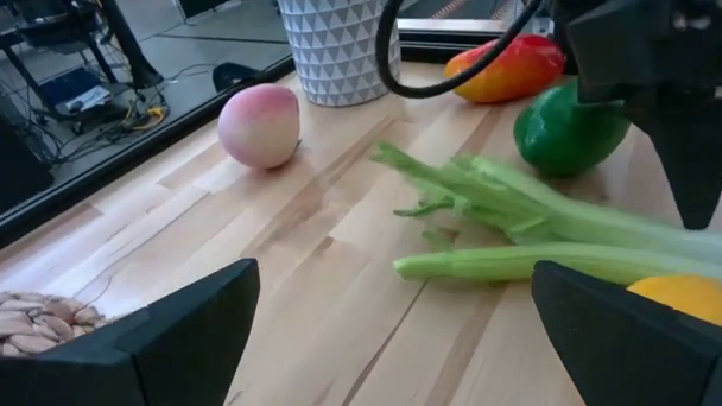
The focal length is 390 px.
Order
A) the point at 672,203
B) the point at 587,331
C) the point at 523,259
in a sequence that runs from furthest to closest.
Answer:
the point at 672,203 → the point at 523,259 → the point at 587,331

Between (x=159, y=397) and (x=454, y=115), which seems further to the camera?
(x=454, y=115)

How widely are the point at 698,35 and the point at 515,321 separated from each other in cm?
15.2

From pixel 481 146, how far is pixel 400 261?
162 millimetres

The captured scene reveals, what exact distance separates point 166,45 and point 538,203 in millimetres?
4834

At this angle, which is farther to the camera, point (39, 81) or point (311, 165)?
point (39, 81)

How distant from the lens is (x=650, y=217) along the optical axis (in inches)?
9.99

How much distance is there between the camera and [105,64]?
10.060 feet

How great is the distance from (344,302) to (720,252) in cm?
21.6

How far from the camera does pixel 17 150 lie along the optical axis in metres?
2.069

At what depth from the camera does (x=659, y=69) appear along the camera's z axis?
0.137 meters

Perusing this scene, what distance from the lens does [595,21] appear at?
0.514ft

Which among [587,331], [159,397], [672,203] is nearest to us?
[159,397]

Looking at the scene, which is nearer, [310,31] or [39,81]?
[310,31]

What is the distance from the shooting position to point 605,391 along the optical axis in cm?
7.9

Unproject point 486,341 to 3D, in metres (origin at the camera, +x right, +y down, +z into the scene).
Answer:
(0.068, 0.076, 0.207)

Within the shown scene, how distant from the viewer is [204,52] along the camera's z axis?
373.8cm

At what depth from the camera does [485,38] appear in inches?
20.27

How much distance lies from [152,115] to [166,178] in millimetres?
2772

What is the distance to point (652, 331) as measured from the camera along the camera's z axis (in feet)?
0.219

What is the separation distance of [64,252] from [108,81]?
346.3 cm

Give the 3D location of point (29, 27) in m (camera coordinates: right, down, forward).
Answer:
(-2.349, -1.239, 2.731)

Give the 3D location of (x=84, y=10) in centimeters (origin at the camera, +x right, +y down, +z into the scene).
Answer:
(-201.7, -140.9, 281.3)
